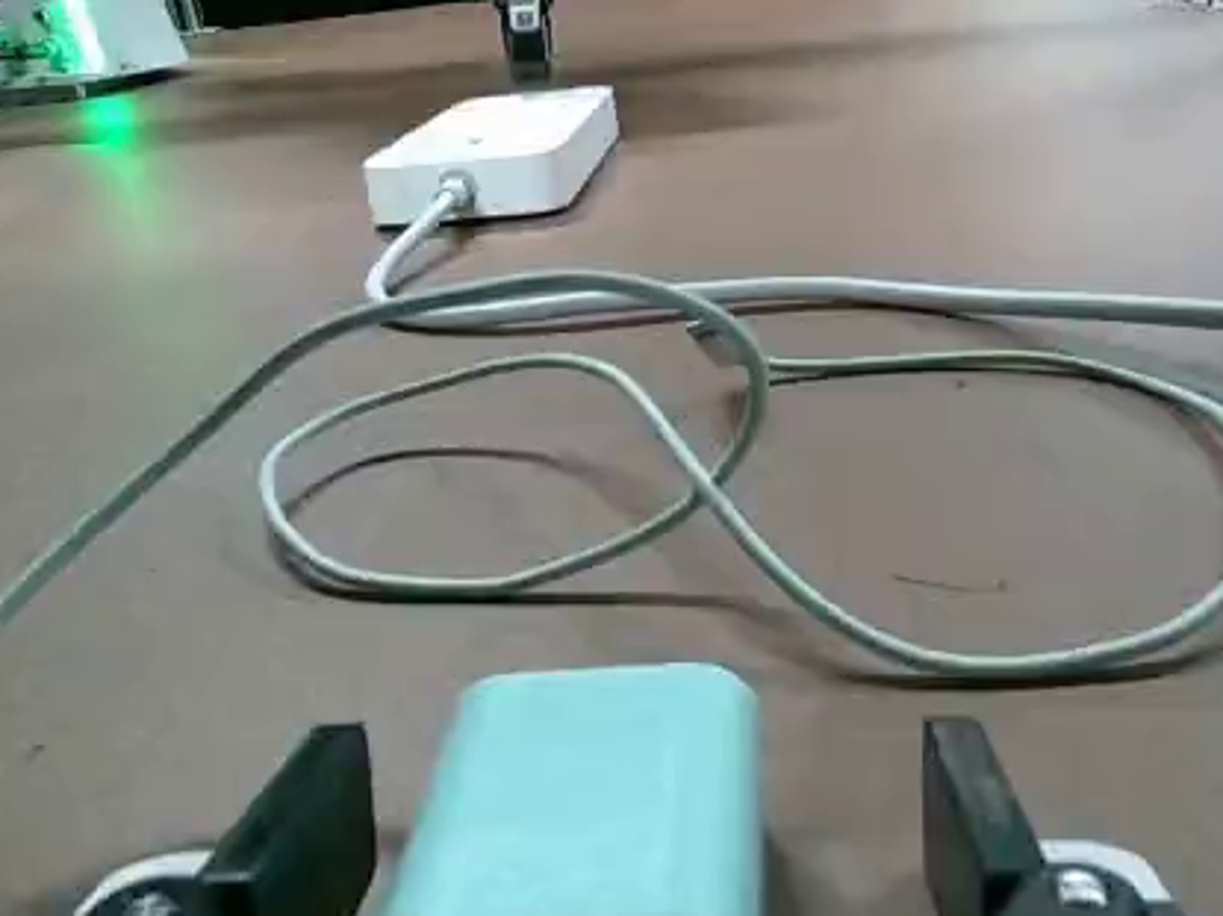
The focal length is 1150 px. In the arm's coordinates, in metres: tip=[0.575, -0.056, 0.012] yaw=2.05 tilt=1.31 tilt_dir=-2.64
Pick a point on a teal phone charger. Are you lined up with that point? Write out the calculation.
Teal phone charger: pixel (573, 846)
Going straight down, the gripper lands at: (651, 748)
Error right in the picture: about -0.006 m
Error up in the picture: about -0.029 m
Picture right, in the arm's axes = (cos(yaw), sin(yaw)) = (cos(2.05), sin(2.05)) = (-0.461, 0.887)
Picture up, in the arm's axes = (-sin(yaw), cos(yaw)) = (-0.887, -0.461)
Move = error right * picture right + error up * picture up = -0.006 * (-0.461, 0.887) + (-0.029) * (-0.887, -0.461) = (0.028, 0.008) m
Target = tip + move = (0.575, -0.056) + (0.028, 0.008) = (0.603, -0.048) m
Length of the move = sqrt(0.028^2 + 0.008^2) = 0.029 m
Lined up (within 0.02 m)? 0.029 >= 0.02, so no
